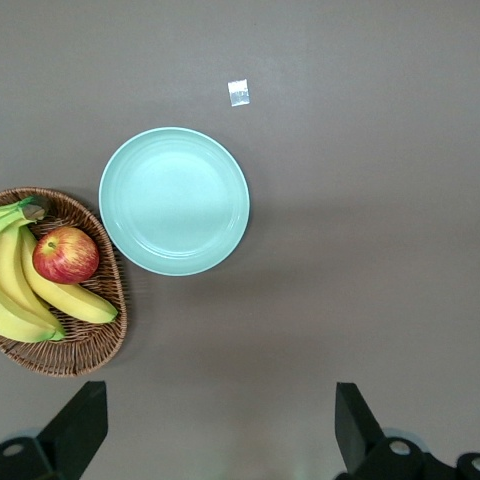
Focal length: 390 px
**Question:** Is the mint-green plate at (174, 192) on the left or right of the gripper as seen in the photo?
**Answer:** left

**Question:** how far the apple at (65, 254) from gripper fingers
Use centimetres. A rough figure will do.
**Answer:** 39 centimetres

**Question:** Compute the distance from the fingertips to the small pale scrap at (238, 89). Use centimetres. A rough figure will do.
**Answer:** 42 centimetres

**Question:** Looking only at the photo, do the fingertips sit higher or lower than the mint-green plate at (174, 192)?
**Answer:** lower

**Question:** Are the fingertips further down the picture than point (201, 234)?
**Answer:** yes

